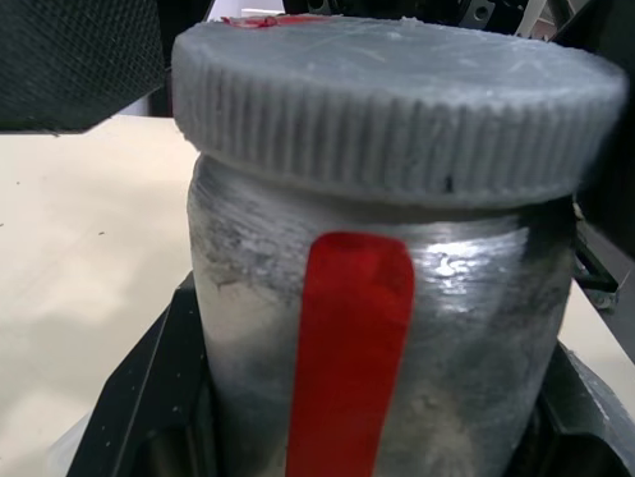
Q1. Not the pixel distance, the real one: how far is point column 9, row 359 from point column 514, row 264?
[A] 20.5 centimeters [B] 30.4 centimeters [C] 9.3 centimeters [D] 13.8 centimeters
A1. B

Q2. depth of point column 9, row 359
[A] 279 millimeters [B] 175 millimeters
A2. A

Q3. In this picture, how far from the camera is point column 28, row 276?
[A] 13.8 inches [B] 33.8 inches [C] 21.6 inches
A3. A

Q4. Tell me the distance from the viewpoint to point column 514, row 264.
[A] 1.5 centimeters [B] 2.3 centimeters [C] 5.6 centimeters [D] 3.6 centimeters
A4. C

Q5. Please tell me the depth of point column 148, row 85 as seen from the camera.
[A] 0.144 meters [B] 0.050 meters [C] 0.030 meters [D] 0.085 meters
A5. D

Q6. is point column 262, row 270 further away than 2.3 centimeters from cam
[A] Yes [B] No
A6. A

